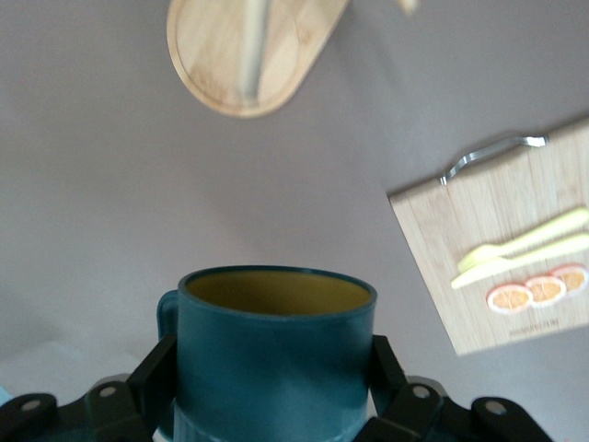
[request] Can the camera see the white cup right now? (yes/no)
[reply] No
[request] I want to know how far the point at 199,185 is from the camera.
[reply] Roughly 0.443m
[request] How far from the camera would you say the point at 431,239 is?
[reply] Roughly 0.455m
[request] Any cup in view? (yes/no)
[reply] Yes
